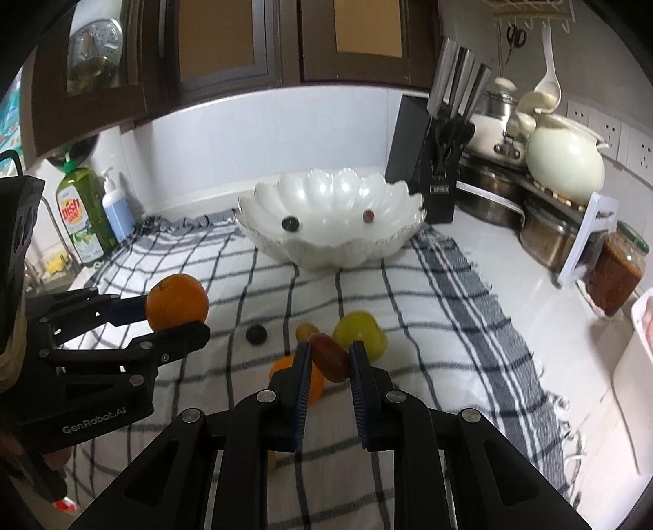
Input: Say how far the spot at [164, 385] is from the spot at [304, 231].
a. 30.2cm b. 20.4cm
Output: a
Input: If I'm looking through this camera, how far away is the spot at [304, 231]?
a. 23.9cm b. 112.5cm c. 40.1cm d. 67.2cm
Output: c
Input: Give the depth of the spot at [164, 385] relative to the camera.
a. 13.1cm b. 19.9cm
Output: b
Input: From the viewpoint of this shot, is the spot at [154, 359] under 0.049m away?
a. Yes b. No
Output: b
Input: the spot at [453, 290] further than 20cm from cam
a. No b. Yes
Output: b
